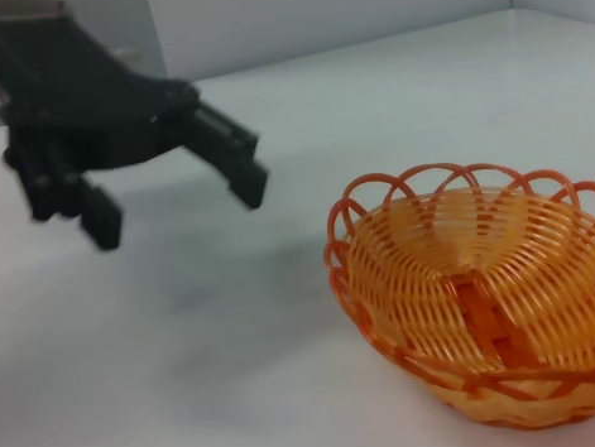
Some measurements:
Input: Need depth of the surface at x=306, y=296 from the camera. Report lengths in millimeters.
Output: 364 millimeters
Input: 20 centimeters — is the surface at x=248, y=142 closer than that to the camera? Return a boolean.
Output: False
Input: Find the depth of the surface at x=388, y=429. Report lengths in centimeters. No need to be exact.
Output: 27 centimeters
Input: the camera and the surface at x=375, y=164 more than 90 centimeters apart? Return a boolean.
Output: False
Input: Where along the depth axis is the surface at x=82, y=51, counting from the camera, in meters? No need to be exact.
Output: 0.33 meters
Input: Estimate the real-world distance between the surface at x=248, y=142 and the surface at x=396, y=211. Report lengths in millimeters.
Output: 84 millimeters
